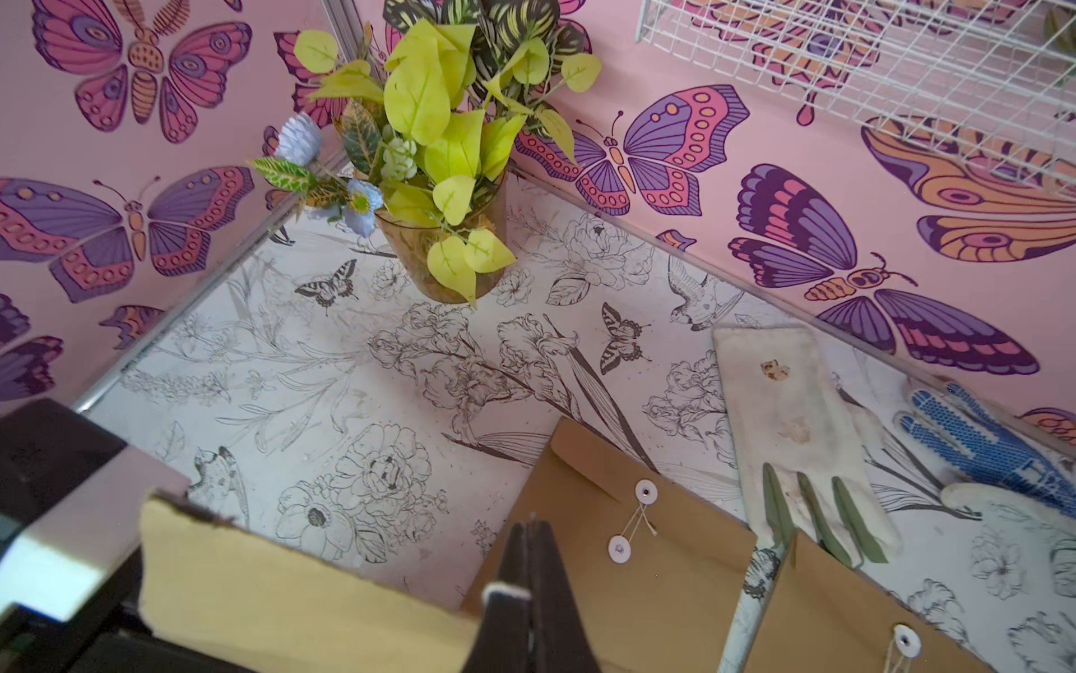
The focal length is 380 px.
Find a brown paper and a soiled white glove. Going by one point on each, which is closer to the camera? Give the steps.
Brown paper: at (659, 604), depth ~ 38.8 cm
Soiled white glove: at (801, 436), depth ~ 44.5 cm
Compare the depths: 38.8 < 44.5
Answer: brown paper
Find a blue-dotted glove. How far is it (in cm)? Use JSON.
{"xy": [950, 424], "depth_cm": 44.2}
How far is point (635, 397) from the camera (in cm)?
47.3
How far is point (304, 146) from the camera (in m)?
0.312
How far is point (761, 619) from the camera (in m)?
0.376
